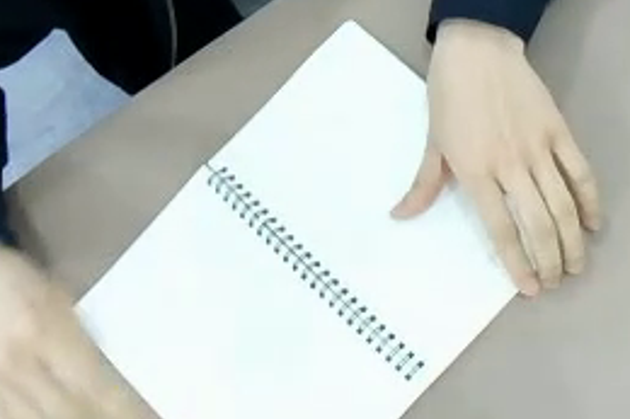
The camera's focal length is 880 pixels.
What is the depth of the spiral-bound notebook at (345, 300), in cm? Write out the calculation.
Actual size ≈ 21.0 cm
Endpoints: (202, 167), (433, 382)
Size in pixels = √((433 - 202)² + (382 - 167)²) = 316 px
Distance from the camera = focal length × actual size / size in pixels = 880 × 21.0 / 316 = 58.5 cm
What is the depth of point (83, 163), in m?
0.601
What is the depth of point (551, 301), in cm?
54.0
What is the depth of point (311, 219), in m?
0.567
